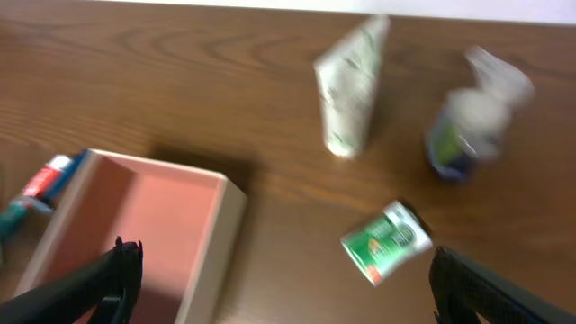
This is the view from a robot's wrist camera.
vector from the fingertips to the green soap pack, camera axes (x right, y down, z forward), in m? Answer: [0.111, 0.064, 0.243]
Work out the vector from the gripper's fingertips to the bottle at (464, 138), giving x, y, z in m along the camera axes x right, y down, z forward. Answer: [0.185, -0.058, 0.203]
